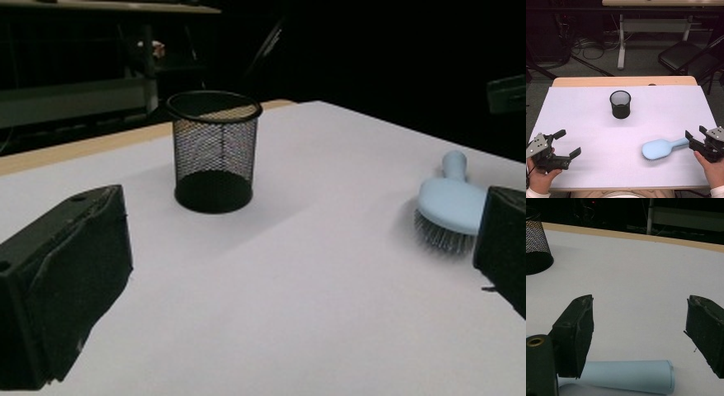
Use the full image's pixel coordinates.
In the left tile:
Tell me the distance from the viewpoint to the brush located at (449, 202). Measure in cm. 31.8 cm.
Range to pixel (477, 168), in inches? 20.0 in.
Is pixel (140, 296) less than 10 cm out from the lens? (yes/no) No.
